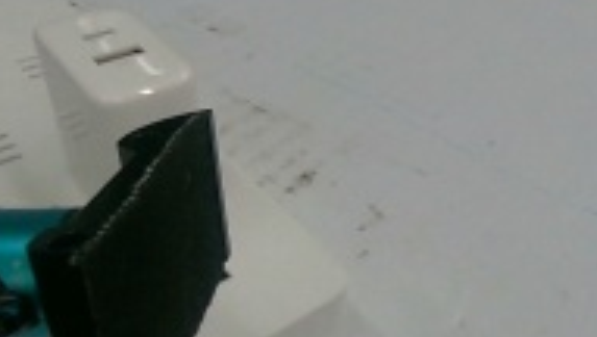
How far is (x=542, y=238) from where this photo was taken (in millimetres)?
243

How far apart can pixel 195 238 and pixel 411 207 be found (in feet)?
0.531

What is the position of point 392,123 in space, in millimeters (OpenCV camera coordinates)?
(42, -20, 299)

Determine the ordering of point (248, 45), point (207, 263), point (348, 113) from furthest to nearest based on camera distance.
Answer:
point (248, 45)
point (348, 113)
point (207, 263)

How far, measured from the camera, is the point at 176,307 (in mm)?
98

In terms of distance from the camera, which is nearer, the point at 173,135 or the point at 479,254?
the point at 173,135

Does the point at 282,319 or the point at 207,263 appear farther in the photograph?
the point at 282,319

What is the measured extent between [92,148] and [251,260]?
52mm

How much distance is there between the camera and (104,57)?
0.605ft

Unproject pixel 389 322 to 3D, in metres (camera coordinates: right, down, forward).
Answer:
(0.029, 0.050, 0.215)

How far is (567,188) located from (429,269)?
78 mm

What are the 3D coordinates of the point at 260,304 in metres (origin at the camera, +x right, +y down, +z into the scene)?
(-0.009, 0.036, 0.182)

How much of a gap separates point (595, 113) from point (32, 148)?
0.238 m

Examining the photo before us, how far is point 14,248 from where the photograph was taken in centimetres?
8.7

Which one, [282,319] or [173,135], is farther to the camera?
[282,319]

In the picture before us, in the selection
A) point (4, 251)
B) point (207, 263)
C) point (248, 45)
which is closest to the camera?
point (4, 251)

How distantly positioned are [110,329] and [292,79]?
0.251 metres

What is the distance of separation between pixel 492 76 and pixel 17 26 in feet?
0.690

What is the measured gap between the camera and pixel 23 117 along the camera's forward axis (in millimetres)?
246

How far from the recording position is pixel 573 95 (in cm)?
32.0

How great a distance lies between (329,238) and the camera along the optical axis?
0.243 m

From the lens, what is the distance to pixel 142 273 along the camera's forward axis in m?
0.089

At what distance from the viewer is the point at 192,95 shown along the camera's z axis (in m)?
0.182
